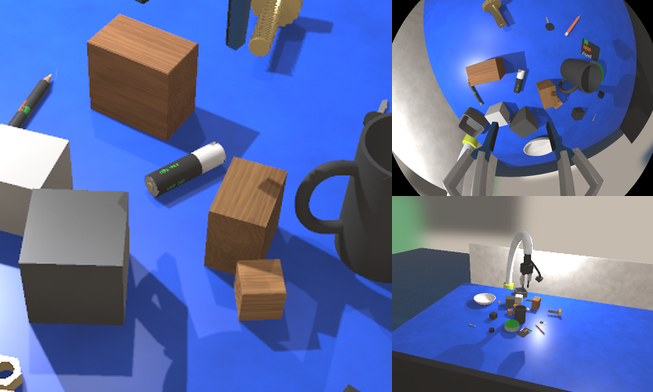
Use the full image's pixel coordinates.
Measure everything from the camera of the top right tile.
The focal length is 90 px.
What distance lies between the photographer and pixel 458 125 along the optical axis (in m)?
0.277

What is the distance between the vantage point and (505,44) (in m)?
0.196

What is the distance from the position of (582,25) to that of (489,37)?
0.911ft

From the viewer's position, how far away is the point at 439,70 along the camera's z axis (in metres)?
0.211

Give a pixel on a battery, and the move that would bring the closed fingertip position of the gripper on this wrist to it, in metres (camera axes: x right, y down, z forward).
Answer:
(519,80), offset (-0.008, -0.080, 0.113)

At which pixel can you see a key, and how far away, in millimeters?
[549,25], 168 millimeters

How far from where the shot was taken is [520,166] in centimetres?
54.2

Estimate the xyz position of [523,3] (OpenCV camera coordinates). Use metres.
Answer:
(0.004, -0.254, 0.138)

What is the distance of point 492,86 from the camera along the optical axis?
250 millimetres

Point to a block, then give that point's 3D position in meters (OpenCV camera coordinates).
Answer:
(547,93), at (0.059, -0.010, 0.200)

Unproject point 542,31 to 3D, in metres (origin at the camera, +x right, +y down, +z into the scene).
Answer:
(0.052, -0.174, 0.179)

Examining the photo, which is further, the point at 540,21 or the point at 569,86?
the point at 569,86

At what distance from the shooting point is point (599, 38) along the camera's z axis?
0.167 meters

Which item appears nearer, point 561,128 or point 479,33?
point 479,33

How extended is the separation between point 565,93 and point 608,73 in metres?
0.269

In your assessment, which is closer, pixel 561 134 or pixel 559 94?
pixel 559 94

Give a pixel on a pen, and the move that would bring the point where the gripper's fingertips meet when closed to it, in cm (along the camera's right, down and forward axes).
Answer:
(475,93), offset (-14.8, -5.1, 13.7)

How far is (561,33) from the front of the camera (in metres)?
0.179

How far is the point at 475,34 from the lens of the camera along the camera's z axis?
0.579 ft

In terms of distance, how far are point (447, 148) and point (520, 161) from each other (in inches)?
18.00

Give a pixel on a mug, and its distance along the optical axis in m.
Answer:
(575, 74), 0.155 m

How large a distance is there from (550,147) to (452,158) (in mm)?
522

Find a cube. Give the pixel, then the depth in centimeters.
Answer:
(523, 123), 23.4 centimeters
